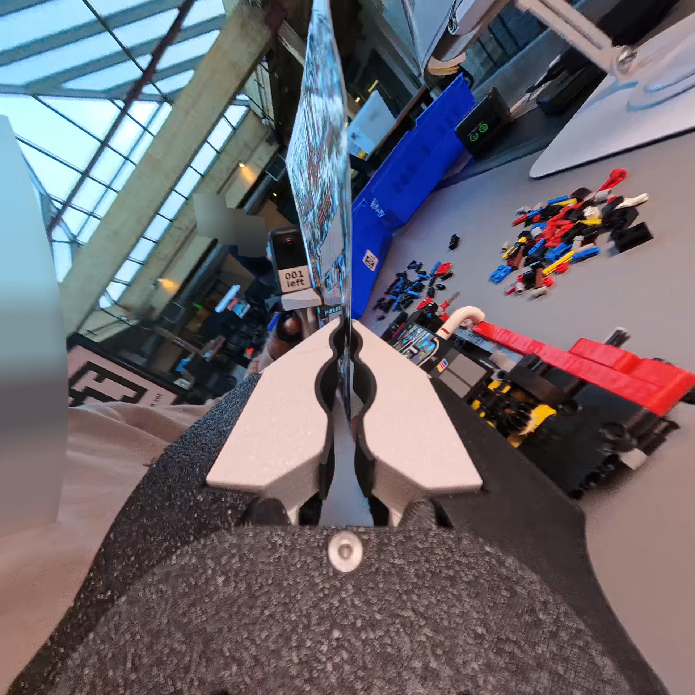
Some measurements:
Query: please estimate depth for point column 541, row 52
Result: Approximately 3.150 meters.
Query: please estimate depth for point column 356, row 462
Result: Approximately 0.080 meters.
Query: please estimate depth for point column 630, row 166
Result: Approximately 0.223 meters.
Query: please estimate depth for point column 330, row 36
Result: Approximately 0.105 meters.
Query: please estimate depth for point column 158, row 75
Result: Approximately 4.630 meters.
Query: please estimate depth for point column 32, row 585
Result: Approximately 0.220 meters.
